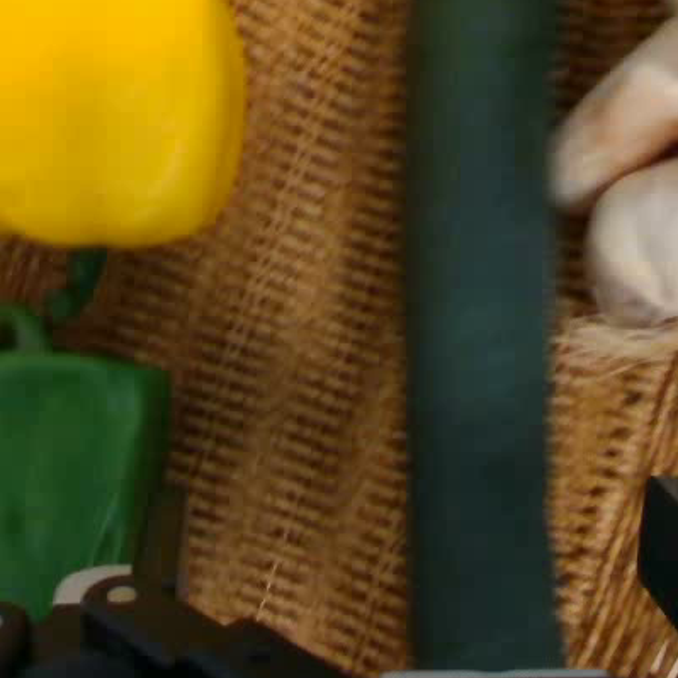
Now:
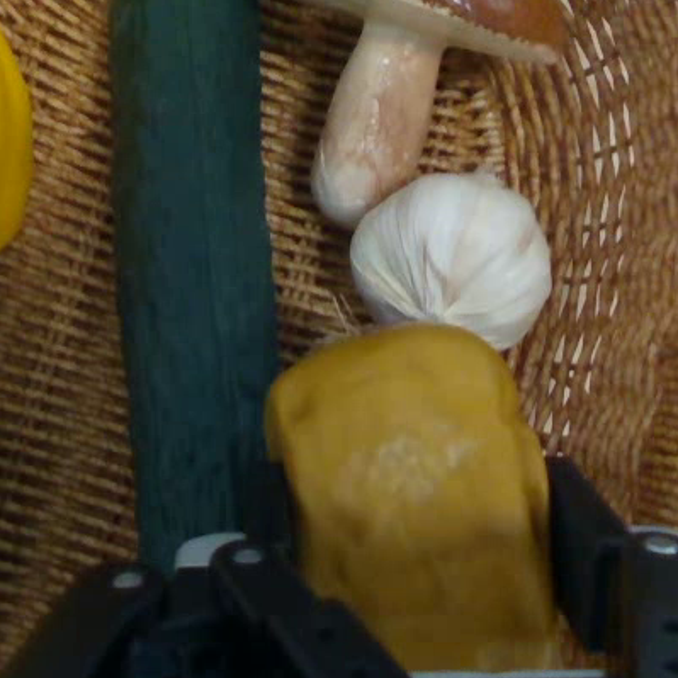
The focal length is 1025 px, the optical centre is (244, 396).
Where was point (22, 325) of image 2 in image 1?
[220, 284]
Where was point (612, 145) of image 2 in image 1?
out of view
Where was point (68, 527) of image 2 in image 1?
[262, 486]
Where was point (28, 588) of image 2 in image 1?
[223, 542]
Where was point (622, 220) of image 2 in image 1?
out of view
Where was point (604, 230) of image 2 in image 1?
out of view
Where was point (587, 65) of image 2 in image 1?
out of view
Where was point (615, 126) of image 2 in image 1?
out of view
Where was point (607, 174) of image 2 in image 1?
out of view
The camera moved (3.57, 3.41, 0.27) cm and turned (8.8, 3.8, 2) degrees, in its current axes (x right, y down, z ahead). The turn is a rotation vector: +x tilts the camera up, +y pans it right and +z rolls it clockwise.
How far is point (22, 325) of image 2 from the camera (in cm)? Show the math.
Match in image 1: (220, 284)
Lens distortion: small
Without the rotation = (220, 284) rotated by (-8.8, -3.8, -2) degrees = (151, 444)
Shift in x = 151 - 22 = 129 px
Pixels from centre = 151 - 244 = -93 px
Depth = (focal length × move right - pixels from centre × move ahead) / shift = (1025 × 3.57 - (-93) × 0.27) / 129 = (3659.25 - (-25.11)) / 129 = 3684.36 / 129 = 28.6 cm
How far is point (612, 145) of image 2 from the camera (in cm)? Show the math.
Match in image 1: out of view, so can't triangulate
Estimated depth ≈ 27.0 cm
